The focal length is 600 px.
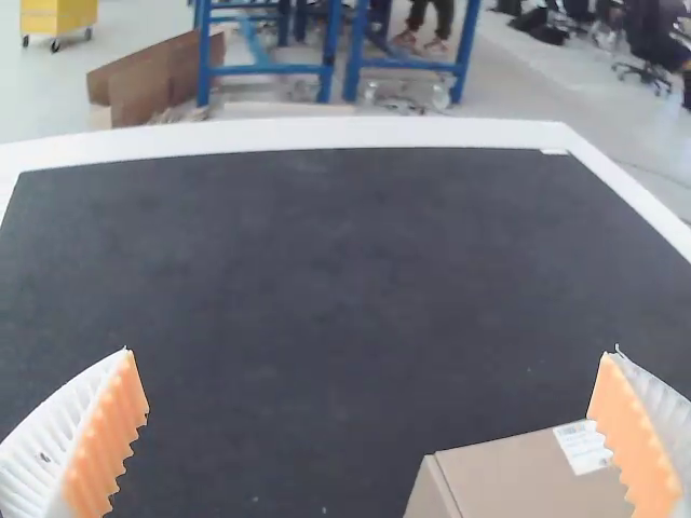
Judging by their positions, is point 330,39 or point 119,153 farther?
point 330,39

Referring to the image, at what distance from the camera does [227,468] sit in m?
0.44

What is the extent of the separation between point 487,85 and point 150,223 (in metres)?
3.78

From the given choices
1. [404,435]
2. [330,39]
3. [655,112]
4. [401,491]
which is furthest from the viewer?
[655,112]

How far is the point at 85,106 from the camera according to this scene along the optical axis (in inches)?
112.89

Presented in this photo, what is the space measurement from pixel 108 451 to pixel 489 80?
4.46 meters

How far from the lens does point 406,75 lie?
3.82 meters

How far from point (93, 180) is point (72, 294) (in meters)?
0.27

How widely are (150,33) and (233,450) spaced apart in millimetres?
4551

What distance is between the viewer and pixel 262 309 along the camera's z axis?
603 millimetres

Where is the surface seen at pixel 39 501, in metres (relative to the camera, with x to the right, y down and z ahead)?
(-0.056, 0.039, 0.077)

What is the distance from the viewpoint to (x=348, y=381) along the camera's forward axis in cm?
53.7

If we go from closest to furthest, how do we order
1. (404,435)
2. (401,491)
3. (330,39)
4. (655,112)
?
(401,491)
(404,435)
(330,39)
(655,112)

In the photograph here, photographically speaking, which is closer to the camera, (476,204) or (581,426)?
(581,426)

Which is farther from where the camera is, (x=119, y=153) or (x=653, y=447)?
(x=119, y=153)

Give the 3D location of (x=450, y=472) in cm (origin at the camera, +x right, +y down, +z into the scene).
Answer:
(5.0, 12.9, 35.9)

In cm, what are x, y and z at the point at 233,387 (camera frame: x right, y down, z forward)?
(-12.3, 10.5, 50.9)

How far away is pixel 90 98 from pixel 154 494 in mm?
2601

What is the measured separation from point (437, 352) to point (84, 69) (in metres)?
3.74

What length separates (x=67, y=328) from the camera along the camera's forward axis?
0.53m

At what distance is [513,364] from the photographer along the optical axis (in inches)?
23.04

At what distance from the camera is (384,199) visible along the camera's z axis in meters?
0.83

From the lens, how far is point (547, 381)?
569 mm
